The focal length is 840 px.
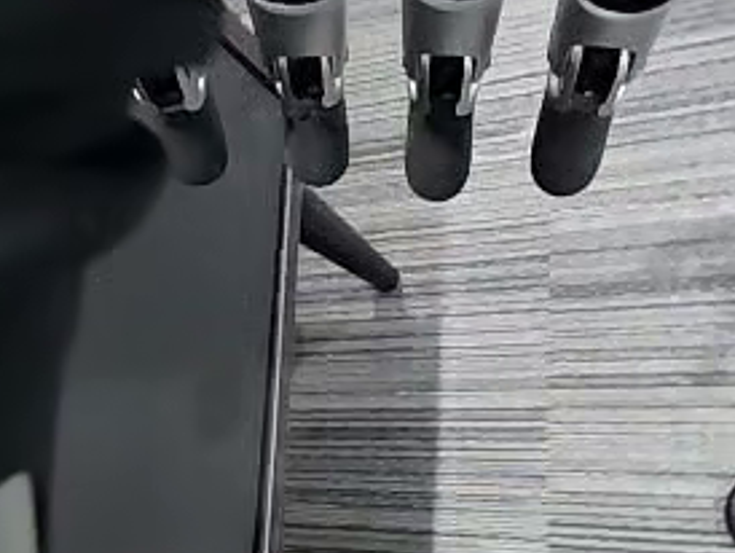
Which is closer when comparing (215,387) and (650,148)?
(215,387)

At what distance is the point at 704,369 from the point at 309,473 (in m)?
0.316

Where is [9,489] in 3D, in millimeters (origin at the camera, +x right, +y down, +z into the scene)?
(-30, 18, 68)

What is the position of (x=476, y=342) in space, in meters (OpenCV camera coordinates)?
(0.084, 0.052, 0.651)

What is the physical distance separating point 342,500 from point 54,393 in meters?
0.618

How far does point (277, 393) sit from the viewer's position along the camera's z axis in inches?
17.21

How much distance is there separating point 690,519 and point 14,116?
0.575 meters

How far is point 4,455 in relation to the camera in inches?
2.59

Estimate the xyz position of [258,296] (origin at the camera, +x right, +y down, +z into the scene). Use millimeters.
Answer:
(-56, 11, 438)

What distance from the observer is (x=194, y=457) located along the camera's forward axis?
0.386 meters

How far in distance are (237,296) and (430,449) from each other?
27.6cm

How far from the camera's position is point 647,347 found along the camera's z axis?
0.591 metres

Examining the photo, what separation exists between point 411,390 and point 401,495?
8.3 cm

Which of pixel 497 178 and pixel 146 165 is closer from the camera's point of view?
pixel 146 165

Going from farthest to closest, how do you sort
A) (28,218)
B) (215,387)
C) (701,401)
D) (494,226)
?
(494,226), (701,401), (215,387), (28,218)

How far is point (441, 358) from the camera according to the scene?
0.661 m

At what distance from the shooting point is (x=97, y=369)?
352 millimetres

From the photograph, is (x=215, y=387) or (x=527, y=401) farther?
(x=527, y=401)

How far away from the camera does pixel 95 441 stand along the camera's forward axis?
0.344 meters

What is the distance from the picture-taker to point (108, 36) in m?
0.059

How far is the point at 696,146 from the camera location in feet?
2.010

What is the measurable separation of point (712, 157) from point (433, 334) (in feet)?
0.779

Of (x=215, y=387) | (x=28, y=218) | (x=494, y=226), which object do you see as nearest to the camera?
(x=28, y=218)
